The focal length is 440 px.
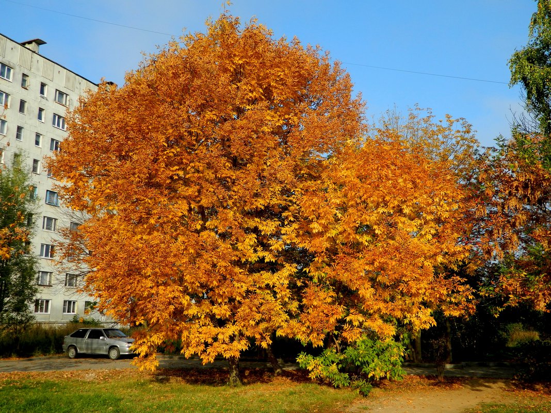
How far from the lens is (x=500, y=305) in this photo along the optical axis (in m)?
14.6

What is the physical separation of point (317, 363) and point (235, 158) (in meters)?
6.57

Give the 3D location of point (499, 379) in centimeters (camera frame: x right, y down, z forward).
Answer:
(814, 629, 1591)

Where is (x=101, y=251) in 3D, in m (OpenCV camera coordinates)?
(-4.33, 1.12, 10.93)

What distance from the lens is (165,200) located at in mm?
11477

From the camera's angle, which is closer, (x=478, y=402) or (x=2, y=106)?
(x=478, y=402)

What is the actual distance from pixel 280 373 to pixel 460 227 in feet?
28.5

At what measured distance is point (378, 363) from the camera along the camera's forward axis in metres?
12.0

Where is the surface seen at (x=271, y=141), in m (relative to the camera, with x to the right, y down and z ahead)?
(-0.13, -1.86, 12.54)

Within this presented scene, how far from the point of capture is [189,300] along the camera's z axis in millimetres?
11375

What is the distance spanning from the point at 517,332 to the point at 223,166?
21463 mm

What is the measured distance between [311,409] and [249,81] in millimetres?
9443

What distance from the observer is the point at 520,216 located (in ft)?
38.4

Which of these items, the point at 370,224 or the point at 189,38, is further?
the point at 189,38

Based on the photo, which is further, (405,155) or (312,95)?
(312,95)

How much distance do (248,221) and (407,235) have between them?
170 inches

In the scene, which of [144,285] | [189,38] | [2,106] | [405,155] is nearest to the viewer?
[144,285]

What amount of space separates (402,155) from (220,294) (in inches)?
251

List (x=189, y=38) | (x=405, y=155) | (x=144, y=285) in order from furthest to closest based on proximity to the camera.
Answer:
(x=189, y=38)
(x=405, y=155)
(x=144, y=285)

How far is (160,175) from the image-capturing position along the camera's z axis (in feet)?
37.9

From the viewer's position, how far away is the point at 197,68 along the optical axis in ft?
39.7

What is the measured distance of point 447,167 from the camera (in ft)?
55.5

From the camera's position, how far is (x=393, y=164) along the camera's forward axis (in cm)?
1220
